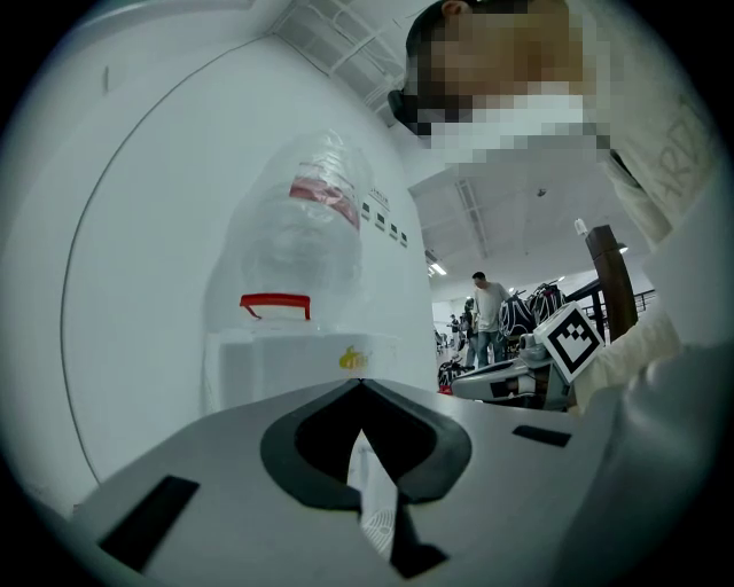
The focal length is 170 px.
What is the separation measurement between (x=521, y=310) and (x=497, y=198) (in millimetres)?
2683

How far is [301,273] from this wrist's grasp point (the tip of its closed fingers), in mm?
189

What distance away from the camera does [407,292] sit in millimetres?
1016

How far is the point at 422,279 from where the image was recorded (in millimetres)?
1231

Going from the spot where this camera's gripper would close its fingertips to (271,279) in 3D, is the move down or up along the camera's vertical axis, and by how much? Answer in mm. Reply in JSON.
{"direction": "up", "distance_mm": 74}

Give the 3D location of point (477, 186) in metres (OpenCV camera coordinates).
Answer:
(2.107, -2.025, 2.620)

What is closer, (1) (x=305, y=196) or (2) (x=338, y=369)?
(2) (x=338, y=369)

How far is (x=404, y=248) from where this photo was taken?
1077mm

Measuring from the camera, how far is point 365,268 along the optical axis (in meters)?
0.745

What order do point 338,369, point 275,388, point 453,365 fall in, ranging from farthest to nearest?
point 453,365, point 338,369, point 275,388

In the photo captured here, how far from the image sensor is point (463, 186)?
266.6 cm

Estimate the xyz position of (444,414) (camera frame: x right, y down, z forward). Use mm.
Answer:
(33, 52, 61)

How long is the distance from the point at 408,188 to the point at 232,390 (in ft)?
5.652

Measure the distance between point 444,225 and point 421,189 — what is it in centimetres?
258.9

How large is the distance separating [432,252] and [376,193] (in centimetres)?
415.4

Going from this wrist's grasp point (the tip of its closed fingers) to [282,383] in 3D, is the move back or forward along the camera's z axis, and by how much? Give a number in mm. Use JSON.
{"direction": "forward", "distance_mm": 29}

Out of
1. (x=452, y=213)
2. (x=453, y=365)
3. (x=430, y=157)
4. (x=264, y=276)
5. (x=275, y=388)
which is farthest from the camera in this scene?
(x=452, y=213)

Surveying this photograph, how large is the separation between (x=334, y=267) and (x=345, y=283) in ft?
0.140

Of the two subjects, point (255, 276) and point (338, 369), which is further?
point (255, 276)

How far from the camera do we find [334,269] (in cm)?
27.6

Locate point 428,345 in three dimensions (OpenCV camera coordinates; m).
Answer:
(0.440, 0.372, 1.153)

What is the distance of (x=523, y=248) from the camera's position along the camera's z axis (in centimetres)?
412.2

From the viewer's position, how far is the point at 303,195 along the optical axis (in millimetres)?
257

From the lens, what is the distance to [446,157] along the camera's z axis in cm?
130.0

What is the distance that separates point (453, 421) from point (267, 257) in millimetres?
279

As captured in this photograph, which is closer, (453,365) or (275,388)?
(275,388)

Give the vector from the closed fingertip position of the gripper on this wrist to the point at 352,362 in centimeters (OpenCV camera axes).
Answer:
(-2.5, 3.5, 9.9)
